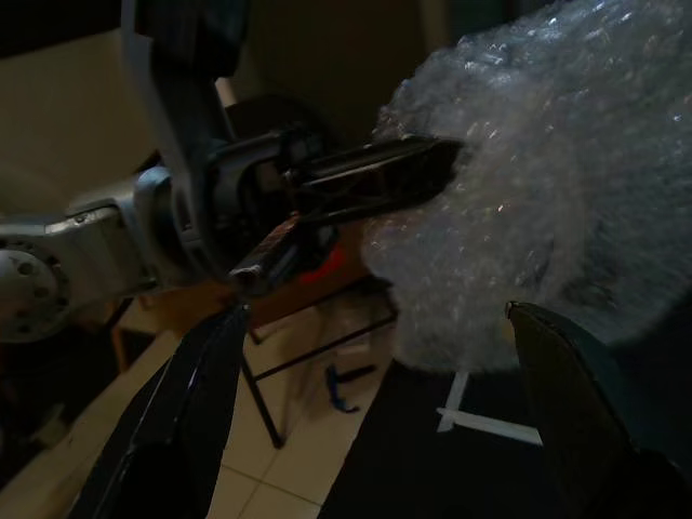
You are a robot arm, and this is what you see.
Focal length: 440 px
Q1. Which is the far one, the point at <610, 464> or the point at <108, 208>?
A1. The point at <108, 208>.

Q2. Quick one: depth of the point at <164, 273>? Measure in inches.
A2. The point at <164, 273> sits about 7.9 in away.

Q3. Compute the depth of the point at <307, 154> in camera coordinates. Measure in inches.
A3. The depth is 6.8 in.

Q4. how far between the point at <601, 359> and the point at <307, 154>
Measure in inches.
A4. The distance is about 4.9 in.

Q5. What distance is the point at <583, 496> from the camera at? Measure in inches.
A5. The depth is 3.0 in.

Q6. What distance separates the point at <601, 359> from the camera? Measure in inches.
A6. Its depth is about 3.1 in.

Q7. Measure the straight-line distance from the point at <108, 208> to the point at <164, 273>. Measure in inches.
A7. 1.4 in or so.

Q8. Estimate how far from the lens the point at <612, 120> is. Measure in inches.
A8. About 5.4 in from the camera.

